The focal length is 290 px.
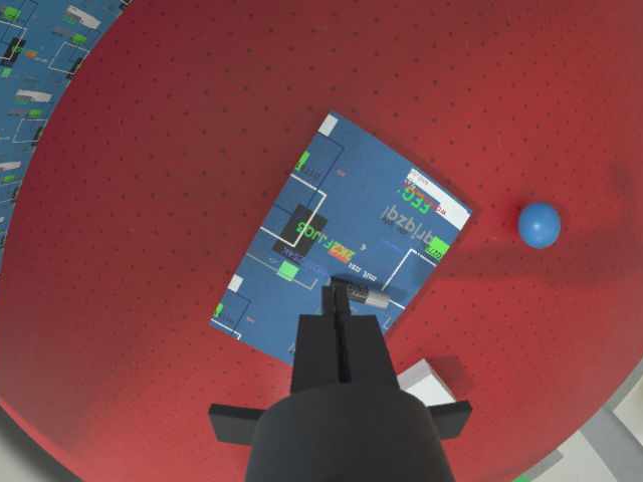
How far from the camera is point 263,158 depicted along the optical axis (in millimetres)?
208

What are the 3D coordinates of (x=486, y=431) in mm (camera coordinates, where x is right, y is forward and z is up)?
(259, 325, -298)

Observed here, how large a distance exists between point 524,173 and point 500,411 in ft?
1.108

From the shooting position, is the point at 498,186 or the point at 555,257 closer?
the point at 498,186

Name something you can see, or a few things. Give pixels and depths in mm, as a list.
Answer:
- box [425, 385]: 246 mm
- battery [362, 292]: 213 mm
- ball [539, 225]: 193 mm
- book [341, 235]: 213 mm

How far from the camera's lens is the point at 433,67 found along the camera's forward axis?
0.190 m

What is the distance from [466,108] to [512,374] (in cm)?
32.6

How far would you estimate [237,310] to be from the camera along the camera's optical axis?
229mm

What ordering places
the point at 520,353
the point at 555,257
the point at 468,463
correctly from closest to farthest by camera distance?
1. the point at 555,257
2. the point at 520,353
3. the point at 468,463

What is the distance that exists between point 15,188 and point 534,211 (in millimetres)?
839

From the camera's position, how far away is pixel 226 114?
197 mm

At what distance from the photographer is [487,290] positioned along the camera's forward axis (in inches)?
9.78

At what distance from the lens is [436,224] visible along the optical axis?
8.41 inches

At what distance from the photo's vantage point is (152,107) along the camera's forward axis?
0.624 feet

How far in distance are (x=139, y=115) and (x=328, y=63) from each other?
6.37 inches

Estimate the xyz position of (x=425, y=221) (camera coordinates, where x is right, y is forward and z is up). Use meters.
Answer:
(0.081, 0.213, 0.015)

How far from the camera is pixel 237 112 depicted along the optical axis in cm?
19.7

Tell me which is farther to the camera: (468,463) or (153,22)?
(468,463)
